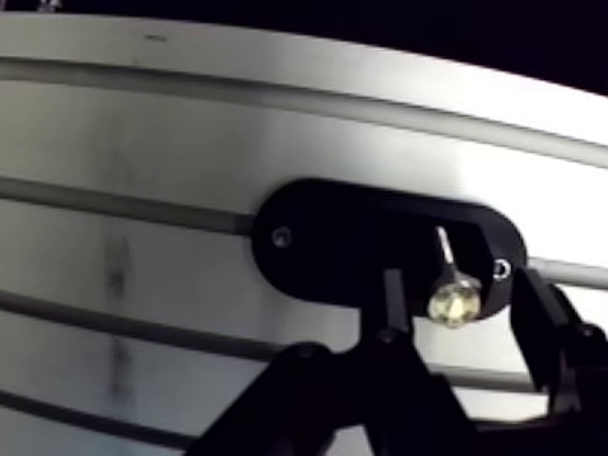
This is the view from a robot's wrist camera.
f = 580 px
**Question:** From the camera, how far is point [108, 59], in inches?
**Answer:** 8.4 in

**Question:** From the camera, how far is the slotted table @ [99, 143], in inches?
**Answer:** 8.6 in

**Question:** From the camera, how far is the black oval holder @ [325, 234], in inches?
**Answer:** 8.3 in

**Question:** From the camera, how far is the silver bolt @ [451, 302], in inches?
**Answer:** 6.7 in

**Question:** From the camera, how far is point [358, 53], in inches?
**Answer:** 8.2 in

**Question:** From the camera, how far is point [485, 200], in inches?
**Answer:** 8.5 in

